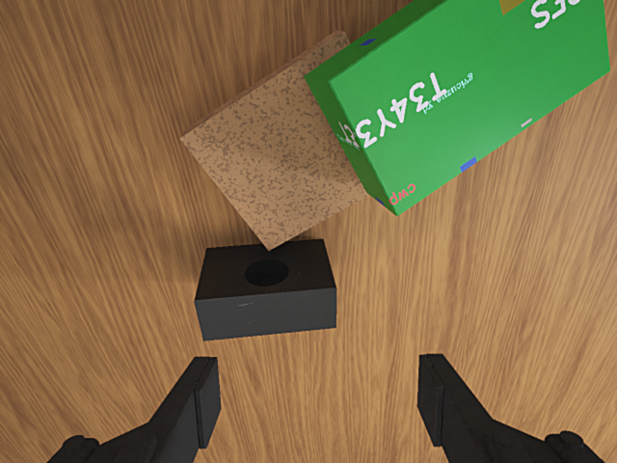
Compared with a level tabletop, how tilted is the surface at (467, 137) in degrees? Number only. 11
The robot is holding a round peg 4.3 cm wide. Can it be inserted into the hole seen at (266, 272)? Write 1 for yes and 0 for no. 0
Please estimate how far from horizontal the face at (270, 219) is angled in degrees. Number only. 0
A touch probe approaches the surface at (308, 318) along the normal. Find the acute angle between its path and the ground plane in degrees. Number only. 90
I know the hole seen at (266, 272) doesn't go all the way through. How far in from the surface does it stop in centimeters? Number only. 1.2
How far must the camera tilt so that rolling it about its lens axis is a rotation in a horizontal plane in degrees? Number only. 32
